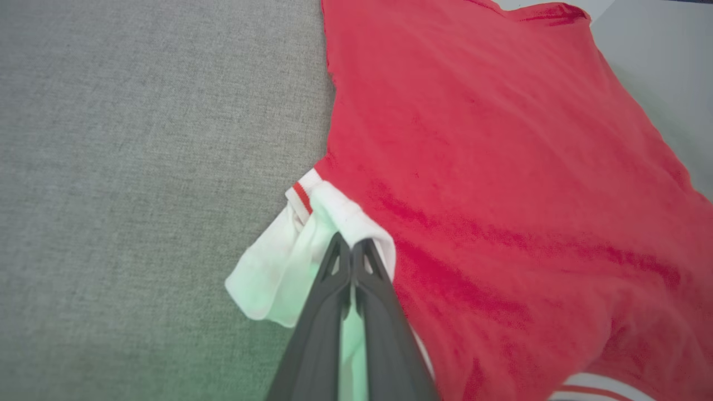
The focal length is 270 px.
Input: What's the range from the camera to the spot at pixel 131,311?
A. 63mm
B. 110mm
Output: B
Input: Depth estimate for the spot at pixel 97,153, please.
A. 127mm
B. 252mm
C. 64mm
D. 32mm
Output: A
Input: the spot at pixel 241,348 vs the spot at pixel 242,154, which is further away
A. the spot at pixel 242,154
B. the spot at pixel 241,348
Output: A
Input: For the spot at pixel 81,74 and the spot at pixel 156,306, whose distance to the camera is larger?
A. the spot at pixel 81,74
B. the spot at pixel 156,306
Output: A
Input: How much distance separates the camera from the spot at pixel 109,321?
A. 107mm
B. 43mm
C. 68mm
D. 169mm
Output: A
